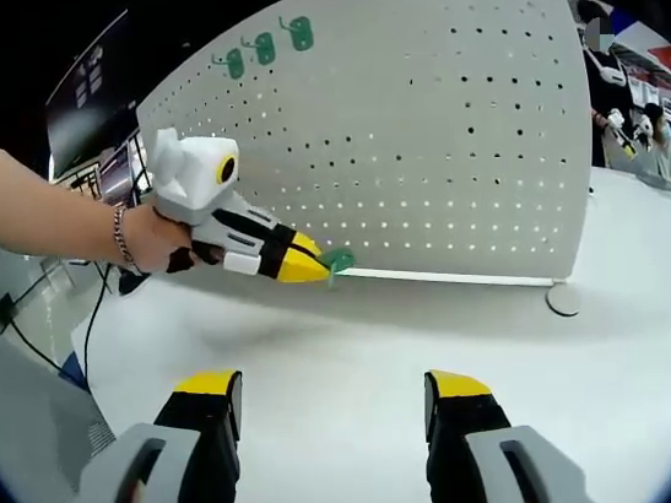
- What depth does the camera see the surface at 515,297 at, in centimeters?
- 24.7 cm
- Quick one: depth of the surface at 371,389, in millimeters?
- 200 mm
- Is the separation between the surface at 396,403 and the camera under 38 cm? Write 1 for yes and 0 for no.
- 1
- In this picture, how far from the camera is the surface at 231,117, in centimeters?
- 30.2 cm
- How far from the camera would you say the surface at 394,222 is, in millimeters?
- 295 mm
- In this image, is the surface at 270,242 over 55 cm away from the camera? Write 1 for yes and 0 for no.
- 0
